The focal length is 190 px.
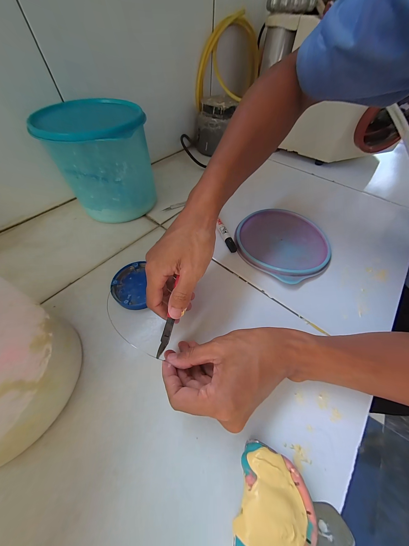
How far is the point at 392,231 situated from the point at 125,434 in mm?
593

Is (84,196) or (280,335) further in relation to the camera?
(84,196)

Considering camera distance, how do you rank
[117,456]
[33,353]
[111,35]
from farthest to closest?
[111,35], [117,456], [33,353]

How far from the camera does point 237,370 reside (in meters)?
0.161

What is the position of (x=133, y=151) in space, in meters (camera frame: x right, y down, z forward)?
(-0.109, -0.187, 0.286)

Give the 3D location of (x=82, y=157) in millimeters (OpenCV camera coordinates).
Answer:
(-175, -166, 266)

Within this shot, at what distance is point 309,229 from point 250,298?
7.59 inches

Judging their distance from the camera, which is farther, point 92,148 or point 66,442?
point 92,148

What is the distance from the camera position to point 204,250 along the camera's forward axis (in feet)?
0.623

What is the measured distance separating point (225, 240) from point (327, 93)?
224 millimetres

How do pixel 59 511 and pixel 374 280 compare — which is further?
pixel 374 280

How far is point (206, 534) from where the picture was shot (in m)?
0.151

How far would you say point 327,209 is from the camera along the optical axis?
1.549ft

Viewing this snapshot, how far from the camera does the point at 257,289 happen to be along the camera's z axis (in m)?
0.290

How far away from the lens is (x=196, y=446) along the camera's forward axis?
0.183 meters

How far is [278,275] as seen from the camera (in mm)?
291

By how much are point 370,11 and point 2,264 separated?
54.4 centimetres

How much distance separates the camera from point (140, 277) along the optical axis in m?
0.296

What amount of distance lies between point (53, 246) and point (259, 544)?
0.443m

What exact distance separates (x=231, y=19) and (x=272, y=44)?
0.374 ft

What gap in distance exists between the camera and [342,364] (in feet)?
0.583

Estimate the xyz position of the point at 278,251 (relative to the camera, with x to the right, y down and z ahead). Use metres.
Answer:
(0.134, -0.040, 0.337)

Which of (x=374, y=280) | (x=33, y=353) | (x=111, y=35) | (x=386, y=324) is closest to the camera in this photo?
(x=33, y=353)
